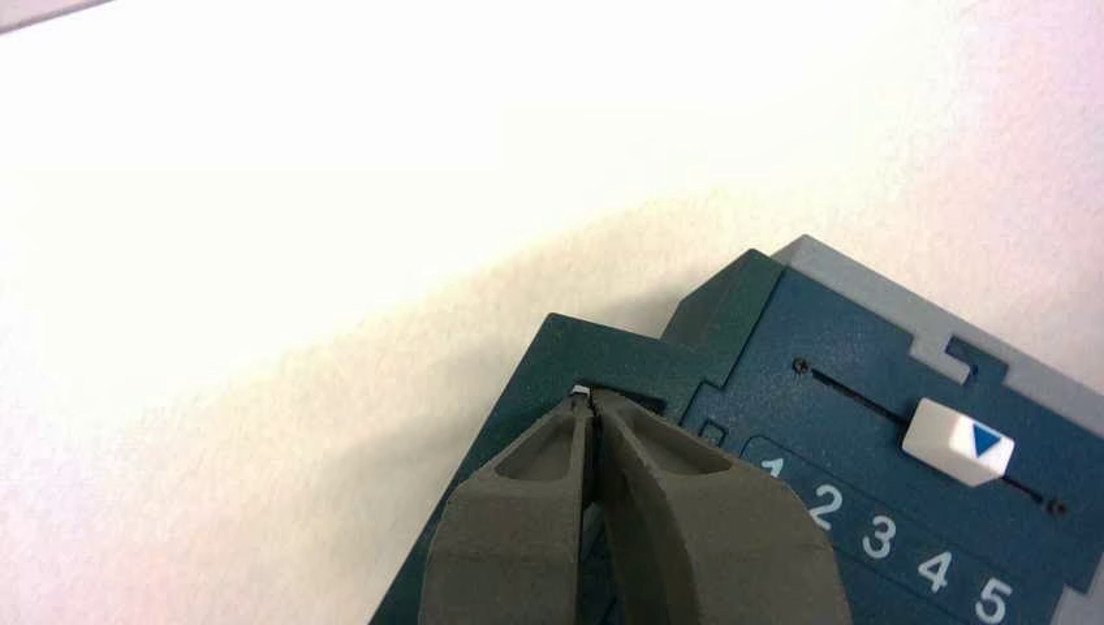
1. Determine the physical width of the white slider.
14 millimetres
